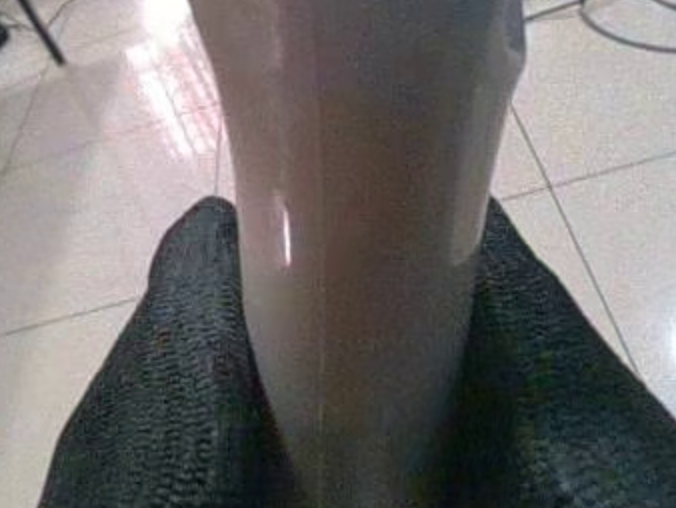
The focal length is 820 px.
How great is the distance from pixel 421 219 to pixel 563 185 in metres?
1.01

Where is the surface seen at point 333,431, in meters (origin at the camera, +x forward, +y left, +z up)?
(0.065, 0.001, -0.014)

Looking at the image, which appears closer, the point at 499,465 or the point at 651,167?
the point at 499,465

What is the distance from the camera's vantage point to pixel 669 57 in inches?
44.39

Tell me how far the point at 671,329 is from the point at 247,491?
2.851ft

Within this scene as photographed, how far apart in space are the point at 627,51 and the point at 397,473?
1.21m

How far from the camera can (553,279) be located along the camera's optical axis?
0.07 metres

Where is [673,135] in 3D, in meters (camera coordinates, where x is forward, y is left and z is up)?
(1.028, -0.415, 0.149)

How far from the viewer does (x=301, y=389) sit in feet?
0.21

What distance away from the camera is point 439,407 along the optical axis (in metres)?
0.07

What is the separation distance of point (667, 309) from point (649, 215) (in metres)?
0.14

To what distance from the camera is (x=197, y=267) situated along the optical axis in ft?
0.21

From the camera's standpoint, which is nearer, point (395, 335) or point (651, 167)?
point (395, 335)

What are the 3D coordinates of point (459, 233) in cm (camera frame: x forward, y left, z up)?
(5.9, -0.9, 0.2)

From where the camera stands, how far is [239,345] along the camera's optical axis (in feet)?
0.20

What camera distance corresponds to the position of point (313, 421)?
6.5cm

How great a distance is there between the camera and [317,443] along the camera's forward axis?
66 mm

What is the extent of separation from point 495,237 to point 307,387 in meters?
0.02

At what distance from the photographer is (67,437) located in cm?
6.0

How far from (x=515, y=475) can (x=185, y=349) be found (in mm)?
25
